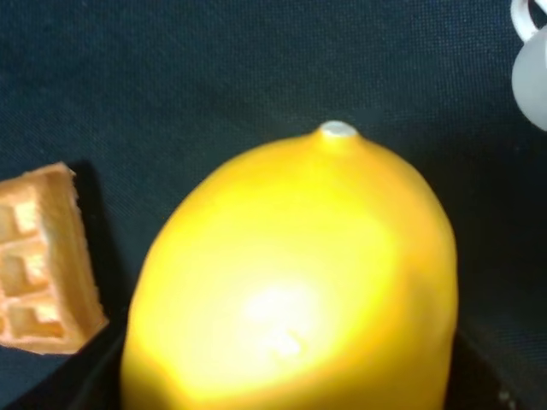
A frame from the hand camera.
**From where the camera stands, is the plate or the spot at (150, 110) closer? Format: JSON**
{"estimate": null}

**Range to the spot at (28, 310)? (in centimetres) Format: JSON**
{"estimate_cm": 20.9}

